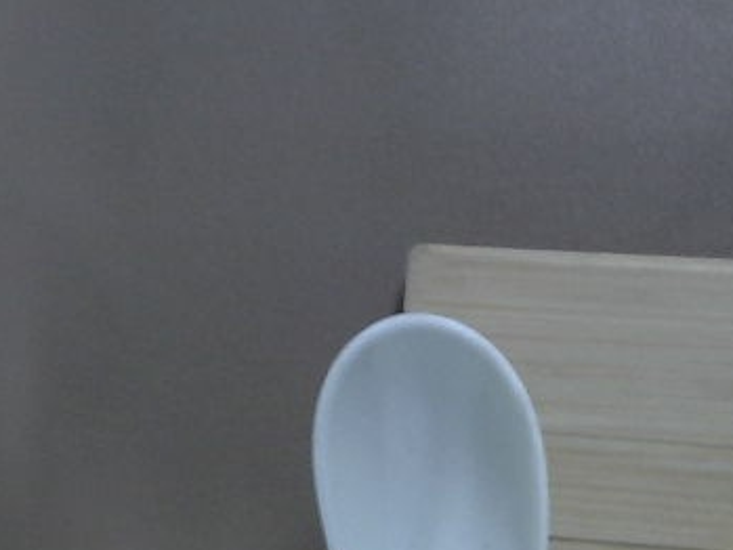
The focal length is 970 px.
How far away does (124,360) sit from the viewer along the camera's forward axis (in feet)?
0.805

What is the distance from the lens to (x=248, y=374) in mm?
241

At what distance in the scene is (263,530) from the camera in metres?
0.234

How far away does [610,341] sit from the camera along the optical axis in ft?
0.708

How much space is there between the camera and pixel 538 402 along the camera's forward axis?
21.5 centimetres

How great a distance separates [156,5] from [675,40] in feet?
0.436

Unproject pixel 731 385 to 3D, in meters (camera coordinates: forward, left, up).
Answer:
(0.211, -0.080, -0.024)

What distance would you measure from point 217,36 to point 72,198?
0.185ft

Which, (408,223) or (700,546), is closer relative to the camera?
(700,546)

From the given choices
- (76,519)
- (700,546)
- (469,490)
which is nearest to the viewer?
(469,490)

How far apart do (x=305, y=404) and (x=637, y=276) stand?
8.5 centimetres

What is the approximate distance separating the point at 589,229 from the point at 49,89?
0.475ft

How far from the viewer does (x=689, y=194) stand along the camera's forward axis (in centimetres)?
23.6

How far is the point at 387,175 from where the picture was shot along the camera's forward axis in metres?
0.245

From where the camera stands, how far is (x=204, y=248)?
0.248m

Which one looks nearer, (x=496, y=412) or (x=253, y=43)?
(x=496, y=412)

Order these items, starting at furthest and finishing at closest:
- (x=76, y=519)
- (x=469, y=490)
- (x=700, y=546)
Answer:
(x=76, y=519) → (x=700, y=546) → (x=469, y=490)

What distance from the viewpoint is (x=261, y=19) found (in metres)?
0.256

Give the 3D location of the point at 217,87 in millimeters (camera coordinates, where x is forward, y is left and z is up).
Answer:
(254, 39, 49)

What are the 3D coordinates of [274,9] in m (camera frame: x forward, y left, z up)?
(0.256, 0.024, 0.069)

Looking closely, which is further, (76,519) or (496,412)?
(76,519)

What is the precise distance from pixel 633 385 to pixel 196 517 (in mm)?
109
